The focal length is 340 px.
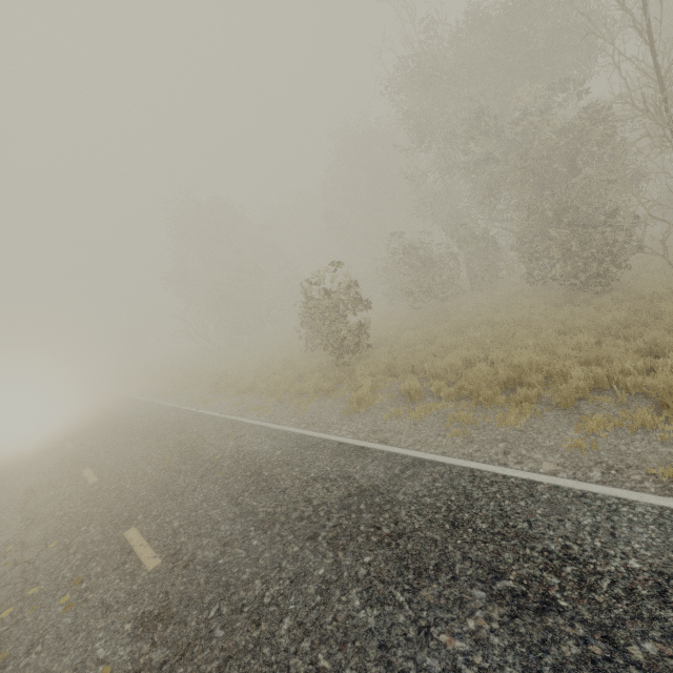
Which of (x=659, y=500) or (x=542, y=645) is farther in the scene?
(x=659, y=500)

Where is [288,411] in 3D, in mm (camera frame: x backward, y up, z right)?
(-9961, -2226, -1416)

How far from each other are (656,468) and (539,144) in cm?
1317

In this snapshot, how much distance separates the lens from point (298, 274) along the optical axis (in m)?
31.3

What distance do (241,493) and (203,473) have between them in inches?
63.8

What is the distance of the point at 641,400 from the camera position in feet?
18.3

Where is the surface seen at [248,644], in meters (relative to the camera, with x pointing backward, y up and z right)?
(-3.17, -2.90, -0.83)

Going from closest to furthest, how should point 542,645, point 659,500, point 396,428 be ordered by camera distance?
point 542,645, point 659,500, point 396,428

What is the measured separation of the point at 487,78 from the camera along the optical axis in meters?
16.7

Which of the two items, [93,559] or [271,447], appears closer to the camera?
[93,559]

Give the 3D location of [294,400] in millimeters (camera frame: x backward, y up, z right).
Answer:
(-10484, -1982, -1294)

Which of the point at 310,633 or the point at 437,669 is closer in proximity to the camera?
the point at 437,669

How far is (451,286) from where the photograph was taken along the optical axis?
65.0 ft

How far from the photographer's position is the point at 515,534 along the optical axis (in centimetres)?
356

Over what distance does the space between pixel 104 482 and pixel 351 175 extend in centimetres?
3035

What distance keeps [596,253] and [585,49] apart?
10535mm

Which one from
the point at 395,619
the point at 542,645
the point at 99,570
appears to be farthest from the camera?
the point at 99,570

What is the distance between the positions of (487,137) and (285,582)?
16323 millimetres

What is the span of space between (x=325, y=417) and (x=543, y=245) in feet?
33.6

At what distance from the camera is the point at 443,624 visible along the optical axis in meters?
2.87

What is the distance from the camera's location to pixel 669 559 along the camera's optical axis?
2.91 meters

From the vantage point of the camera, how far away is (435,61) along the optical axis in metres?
15.4

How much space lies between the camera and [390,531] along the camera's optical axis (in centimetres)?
406
